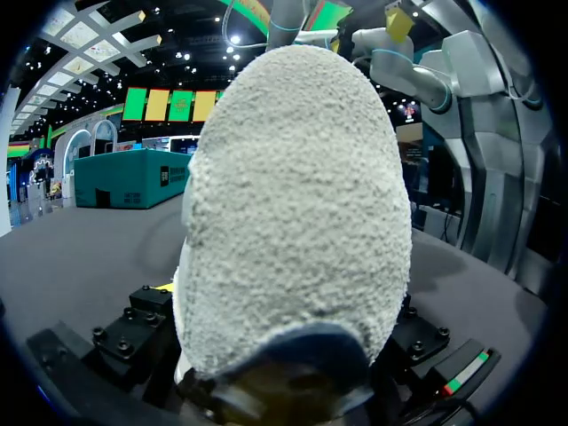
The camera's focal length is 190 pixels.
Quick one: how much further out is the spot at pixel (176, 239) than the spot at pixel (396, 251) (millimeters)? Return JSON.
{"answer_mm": 185}
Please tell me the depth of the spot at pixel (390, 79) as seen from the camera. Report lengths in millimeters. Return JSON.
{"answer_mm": 338}
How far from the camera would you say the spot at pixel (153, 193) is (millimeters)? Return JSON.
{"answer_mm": 392}
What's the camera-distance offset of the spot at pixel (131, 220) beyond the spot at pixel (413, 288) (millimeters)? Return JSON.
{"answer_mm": 145}
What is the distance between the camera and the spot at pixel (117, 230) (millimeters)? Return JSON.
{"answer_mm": 228}
